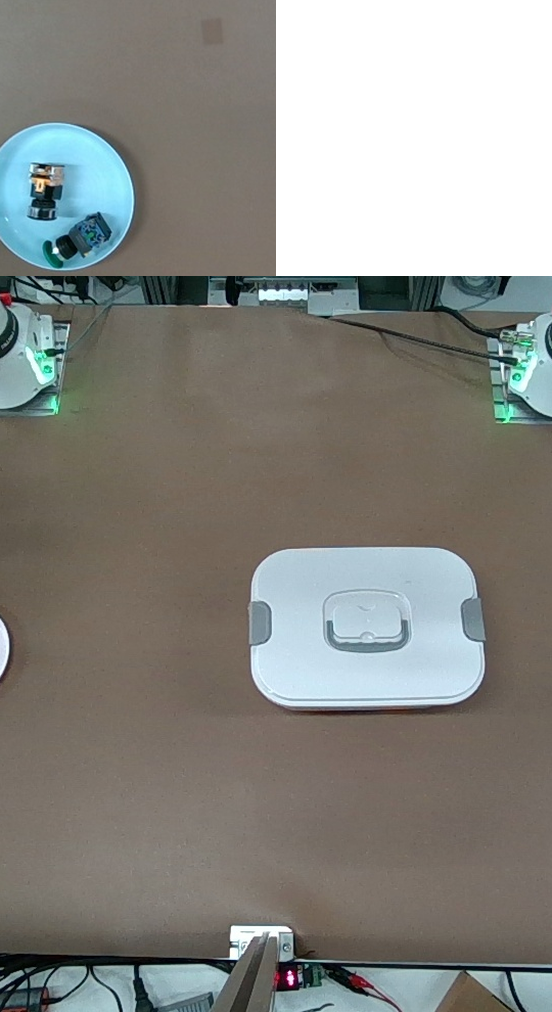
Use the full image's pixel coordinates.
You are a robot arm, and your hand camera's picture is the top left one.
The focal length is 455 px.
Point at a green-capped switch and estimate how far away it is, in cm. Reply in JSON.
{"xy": [80, 240], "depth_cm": 54.5}
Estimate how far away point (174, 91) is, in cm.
54.8
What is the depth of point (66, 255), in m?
0.548
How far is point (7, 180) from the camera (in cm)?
56.8
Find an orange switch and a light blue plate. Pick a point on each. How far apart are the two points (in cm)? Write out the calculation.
Orange switch: pixel (45, 191), depth ≈ 52.9 cm
Light blue plate: pixel (10, 177), depth ≈ 56.8 cm
Gap across the image ≈ 5.8 cm
Depth gap = 56.8 - 52.9 = 3.9 cm
Total distance = √(gap across the image² + depth gap²) = √(5.8² + 3.9²) = 7.0 cm
